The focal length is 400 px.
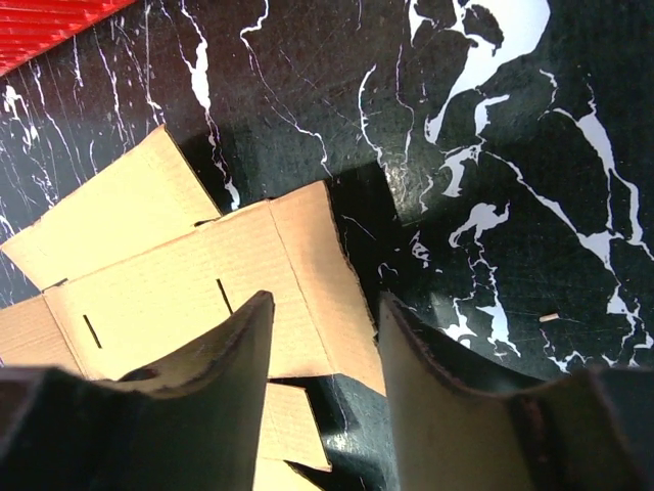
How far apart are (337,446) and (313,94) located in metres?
0.17

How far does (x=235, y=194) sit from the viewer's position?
19.2 centimetres

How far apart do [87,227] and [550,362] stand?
0.25 metres

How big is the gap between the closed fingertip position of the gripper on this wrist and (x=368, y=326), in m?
0.03

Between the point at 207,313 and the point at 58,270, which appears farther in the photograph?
the point at 58,270

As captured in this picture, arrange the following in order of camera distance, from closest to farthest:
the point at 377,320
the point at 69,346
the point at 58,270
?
the point at 377,320
the point at 58,270
the point at 69,346

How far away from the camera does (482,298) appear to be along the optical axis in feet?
0.47

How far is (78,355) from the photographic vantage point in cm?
30.9

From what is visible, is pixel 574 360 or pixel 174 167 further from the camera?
pixel 174 167

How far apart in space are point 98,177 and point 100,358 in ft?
0.50

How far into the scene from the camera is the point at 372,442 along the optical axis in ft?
0.64

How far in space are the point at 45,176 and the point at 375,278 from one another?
26.2 centimetres

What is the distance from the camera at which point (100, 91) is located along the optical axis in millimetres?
221

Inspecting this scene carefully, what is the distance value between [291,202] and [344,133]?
35mm

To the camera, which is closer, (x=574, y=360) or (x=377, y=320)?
(x=574, y=360)

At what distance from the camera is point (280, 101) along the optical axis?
162 millimetres

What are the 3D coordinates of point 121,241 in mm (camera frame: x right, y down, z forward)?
(-121, -5, 230)

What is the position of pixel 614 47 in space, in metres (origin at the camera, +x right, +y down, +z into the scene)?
(0.074, -0.053, 0.104)

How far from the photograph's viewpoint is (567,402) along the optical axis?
3.8cm

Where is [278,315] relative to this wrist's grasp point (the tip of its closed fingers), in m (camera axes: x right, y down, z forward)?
(-0.024, 0.012, 0.045)

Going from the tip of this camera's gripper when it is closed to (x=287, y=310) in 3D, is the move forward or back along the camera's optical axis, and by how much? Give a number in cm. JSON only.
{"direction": "forward", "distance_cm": 4.1}

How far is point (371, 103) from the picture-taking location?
0.468 feet

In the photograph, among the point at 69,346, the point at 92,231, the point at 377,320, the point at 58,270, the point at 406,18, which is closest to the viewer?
the point at 406,18

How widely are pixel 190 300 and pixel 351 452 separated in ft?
0.39

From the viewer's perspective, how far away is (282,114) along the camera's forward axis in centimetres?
16.4

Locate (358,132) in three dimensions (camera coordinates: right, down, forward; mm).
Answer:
(10, -44, 149)

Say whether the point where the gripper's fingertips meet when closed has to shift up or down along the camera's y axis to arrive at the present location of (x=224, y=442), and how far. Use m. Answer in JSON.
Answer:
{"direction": "down", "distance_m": 0.020}
